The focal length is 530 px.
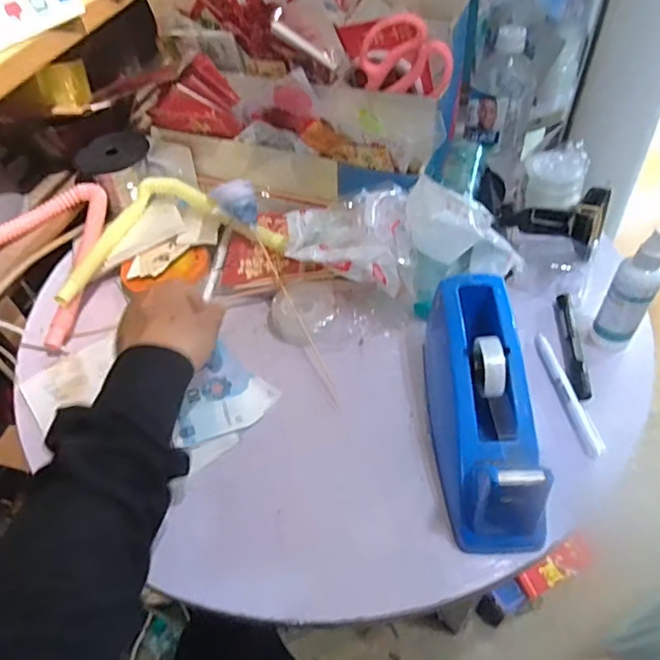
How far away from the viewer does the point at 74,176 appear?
69.1cm

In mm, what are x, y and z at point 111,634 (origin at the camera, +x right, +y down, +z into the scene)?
(-121, 169, 295)

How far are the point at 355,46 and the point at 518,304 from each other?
0.33m

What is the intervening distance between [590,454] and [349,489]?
208 mm

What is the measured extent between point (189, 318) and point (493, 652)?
0.94 meters

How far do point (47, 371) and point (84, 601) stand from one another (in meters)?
0.31

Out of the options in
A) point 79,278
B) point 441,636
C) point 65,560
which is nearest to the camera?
point 65,560

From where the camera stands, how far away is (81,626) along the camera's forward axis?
0.964 ft

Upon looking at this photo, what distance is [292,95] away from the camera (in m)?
0.60

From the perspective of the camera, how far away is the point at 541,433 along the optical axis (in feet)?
1.58

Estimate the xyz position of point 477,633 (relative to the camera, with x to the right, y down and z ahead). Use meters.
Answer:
(0.280, 0.574, 1.006)

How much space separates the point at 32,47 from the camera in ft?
1.82

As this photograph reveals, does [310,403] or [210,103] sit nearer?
[310,403]

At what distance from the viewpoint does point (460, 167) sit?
60.8 cm

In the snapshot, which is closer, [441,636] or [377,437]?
[377,437]

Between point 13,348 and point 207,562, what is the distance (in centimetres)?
35.5

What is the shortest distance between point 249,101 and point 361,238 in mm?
243

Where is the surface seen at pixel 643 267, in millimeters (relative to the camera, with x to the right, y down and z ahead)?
(271, -54, 459)

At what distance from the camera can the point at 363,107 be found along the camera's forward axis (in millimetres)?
572

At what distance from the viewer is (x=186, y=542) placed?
428mm

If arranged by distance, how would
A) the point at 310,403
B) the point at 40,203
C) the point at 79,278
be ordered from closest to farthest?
the point at 310,403 < the point at 79,278 < the point at 40,203

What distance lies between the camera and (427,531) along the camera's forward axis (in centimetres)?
42.9

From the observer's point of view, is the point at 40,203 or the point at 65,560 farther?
the point at 40,203
